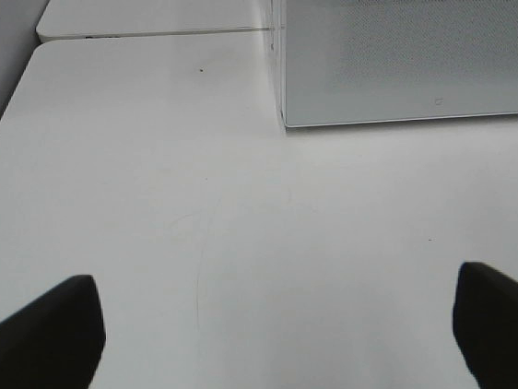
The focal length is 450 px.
[request] side-to-side offset of the microwave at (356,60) from fingertips
Round it.
[reply] right: 9 cm
[request] Estimate how much forward motion is left before the fingertips draw level with the microwave. Round it.
[reply] 40 cm
[request] For pointing straight at the microwave, is the needed shift up or down in the camera frame?
[reply] up
